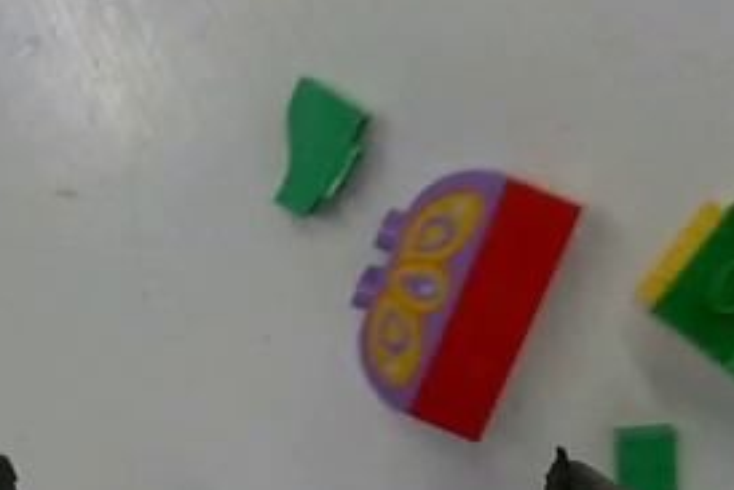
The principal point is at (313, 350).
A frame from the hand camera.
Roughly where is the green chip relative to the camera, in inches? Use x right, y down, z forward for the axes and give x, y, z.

0.1, -2.0, 10.6

